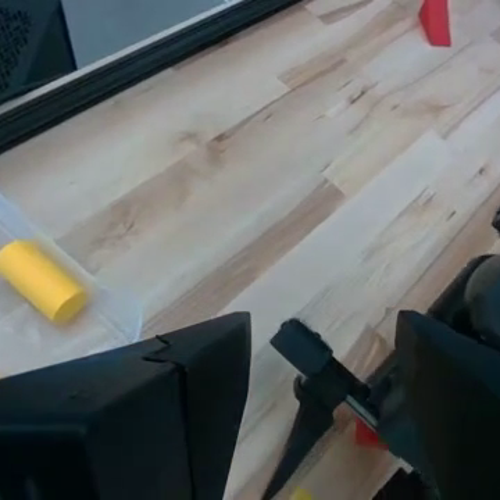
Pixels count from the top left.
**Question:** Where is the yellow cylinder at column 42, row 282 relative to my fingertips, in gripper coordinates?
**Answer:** left 177 millimetres; down 69 millimetres; forward 188 millimetres

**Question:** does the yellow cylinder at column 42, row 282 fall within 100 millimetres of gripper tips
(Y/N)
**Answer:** N

